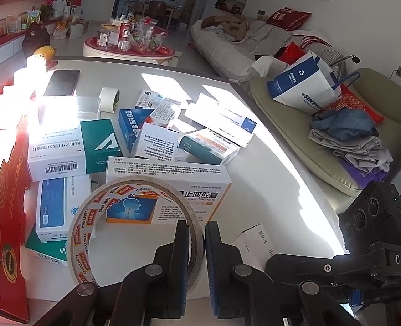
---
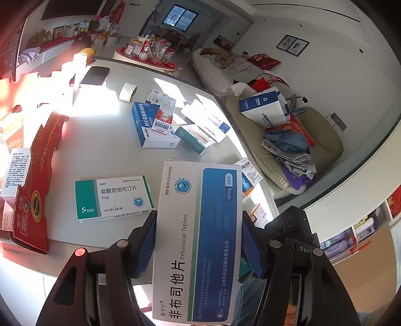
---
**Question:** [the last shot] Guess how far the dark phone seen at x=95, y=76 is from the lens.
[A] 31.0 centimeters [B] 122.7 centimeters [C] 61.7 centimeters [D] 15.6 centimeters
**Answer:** A

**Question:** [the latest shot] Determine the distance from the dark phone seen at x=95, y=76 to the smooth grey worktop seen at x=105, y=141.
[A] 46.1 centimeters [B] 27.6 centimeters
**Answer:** B

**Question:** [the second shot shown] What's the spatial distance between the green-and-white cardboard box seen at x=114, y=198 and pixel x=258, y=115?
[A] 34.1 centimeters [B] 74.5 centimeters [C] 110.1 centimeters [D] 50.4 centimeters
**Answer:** C

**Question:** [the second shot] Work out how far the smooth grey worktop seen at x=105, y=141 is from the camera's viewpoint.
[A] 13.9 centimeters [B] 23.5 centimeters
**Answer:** B

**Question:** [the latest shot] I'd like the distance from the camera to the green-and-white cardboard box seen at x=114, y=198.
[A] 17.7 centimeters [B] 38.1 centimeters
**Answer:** A

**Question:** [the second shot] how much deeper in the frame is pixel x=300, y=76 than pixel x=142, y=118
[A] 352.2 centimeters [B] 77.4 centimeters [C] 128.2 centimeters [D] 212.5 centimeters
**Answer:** C

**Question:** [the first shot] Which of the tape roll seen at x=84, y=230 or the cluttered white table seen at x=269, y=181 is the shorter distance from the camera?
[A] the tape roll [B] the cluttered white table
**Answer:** A

